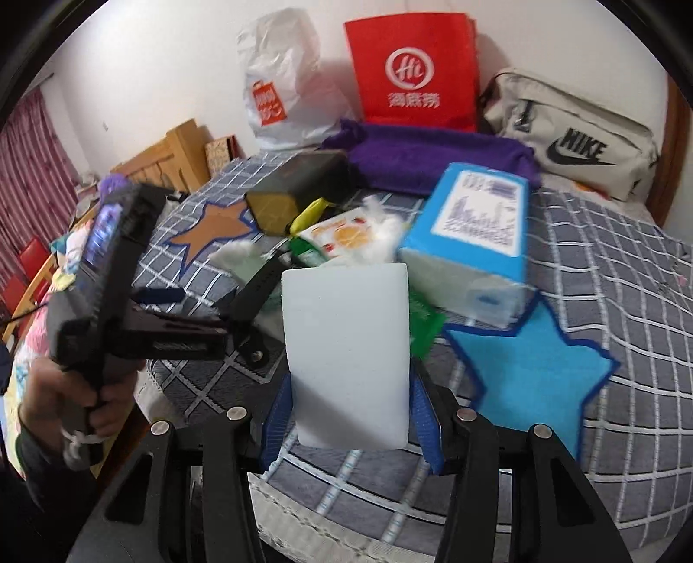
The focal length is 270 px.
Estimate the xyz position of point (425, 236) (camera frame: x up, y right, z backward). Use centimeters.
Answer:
(4.2, 5.1, -18.0)

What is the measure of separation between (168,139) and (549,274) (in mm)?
1191

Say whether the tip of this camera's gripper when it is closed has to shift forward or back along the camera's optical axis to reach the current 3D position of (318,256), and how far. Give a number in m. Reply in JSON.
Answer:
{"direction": "forward", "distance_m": 0.052}

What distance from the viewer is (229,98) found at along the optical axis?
0.63 metres

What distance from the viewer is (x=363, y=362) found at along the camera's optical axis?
0.333 ft

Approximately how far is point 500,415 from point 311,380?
0.12 metres

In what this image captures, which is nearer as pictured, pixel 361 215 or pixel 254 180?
pixel 361 215

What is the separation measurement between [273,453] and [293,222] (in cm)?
19.1

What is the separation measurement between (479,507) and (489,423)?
0.105 feet

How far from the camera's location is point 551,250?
0.731ft

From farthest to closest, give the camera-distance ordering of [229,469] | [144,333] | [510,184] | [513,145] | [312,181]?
1. [513,145]
2. [312,181]
3. [510,184]
4. [144,333]
5. [229,469]

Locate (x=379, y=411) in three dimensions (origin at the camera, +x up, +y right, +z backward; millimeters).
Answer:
(-46, 11, -98)

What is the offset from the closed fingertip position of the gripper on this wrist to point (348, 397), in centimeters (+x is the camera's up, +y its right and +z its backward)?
(-0.4, -0.3, 2.8)

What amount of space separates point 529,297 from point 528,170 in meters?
0.21

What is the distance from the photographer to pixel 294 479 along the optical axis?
0.14 metres

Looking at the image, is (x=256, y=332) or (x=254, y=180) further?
(x=254, y=180)

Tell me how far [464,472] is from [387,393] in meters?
0.05

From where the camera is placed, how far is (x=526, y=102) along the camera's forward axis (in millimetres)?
288

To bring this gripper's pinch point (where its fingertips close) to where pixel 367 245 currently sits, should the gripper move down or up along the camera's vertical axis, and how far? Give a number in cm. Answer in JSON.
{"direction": "up", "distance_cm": 7.1}

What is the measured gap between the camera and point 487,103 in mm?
364

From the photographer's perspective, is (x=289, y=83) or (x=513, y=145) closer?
(x=513, y=145)

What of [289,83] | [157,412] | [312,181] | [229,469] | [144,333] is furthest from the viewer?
[289,83]

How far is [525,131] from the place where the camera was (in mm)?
314

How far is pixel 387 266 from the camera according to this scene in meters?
0.10

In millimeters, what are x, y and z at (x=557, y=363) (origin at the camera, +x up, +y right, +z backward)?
(-50, 151, -149)

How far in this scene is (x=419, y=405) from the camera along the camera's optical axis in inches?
3.54

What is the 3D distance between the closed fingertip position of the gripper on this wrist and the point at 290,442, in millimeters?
79
